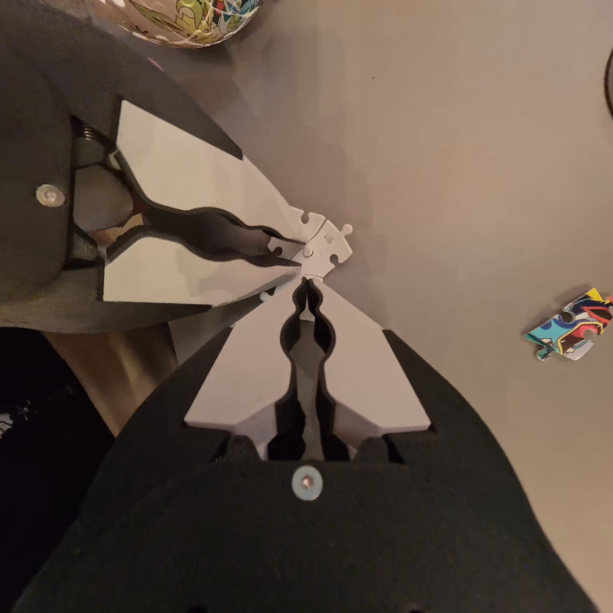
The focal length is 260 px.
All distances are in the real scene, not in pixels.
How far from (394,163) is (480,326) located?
0.10 meters

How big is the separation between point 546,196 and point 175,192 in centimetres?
18.2

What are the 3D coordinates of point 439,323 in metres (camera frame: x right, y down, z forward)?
(0.075, 0.010, 0.145)

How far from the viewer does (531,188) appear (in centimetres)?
13.8

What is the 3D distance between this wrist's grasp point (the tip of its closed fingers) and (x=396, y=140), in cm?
9.7

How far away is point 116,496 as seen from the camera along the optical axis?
0.166 ft

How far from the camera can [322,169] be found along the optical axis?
0.512 ft

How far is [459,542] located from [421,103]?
192mm

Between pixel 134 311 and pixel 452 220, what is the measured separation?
16.3 centimetres

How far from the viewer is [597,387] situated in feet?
0.43

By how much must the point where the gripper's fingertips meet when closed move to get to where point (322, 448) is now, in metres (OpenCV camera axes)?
(0.009, 0.100, 0.001)

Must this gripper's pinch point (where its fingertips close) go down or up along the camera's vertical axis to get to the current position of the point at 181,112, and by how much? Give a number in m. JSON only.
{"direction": "up", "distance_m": 0.051}

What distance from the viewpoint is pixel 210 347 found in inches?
3.40

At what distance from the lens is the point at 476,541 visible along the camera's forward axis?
0.140 ft

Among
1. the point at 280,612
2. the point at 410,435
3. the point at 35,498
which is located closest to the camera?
the point at 280,612

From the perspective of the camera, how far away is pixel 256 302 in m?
0.16

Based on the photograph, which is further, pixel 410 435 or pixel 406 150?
pixel 406 150

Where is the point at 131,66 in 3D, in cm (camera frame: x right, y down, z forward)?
(-5.2, -7.1, 7.6)

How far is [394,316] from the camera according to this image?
14.9 cm

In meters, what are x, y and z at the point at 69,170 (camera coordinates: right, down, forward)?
(-0.068, -0.039, 0.074)

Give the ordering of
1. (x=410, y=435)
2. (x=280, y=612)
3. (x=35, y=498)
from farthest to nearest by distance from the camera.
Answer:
1. (x=35, y=498)
2. (x=410, y=435)
3. (x=280, y=612)

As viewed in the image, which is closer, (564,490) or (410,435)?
(410,435)

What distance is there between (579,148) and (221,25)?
19.5 cm

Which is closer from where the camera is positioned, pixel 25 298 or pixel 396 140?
pixel 25 298

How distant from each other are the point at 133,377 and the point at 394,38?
0.914ft

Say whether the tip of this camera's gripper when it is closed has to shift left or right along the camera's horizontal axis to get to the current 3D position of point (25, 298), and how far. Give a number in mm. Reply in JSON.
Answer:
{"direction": "left", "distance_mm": 89}

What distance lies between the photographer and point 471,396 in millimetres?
142
